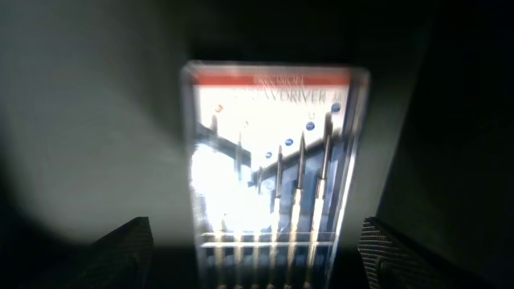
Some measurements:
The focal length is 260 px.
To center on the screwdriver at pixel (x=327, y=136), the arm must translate right.
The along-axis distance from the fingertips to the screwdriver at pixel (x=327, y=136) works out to 1.6 inches.
